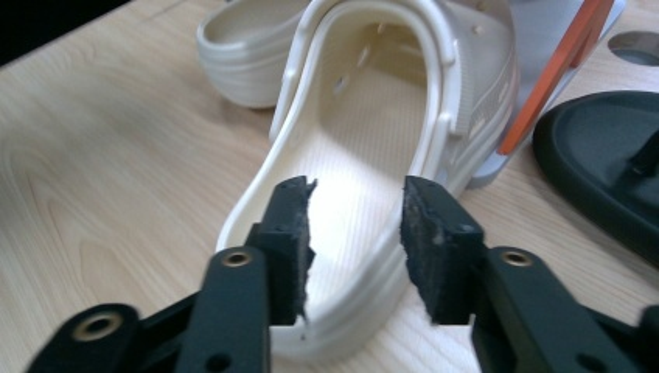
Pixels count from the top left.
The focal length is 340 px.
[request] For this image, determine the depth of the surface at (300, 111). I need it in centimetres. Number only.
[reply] 19.6
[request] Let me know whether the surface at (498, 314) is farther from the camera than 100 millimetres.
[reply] No.
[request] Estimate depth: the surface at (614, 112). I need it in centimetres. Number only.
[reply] 20.5
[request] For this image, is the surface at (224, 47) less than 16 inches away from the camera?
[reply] Yes.
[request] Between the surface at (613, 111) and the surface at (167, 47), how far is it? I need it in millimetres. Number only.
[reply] 408
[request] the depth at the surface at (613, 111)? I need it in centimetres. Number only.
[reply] 20.6
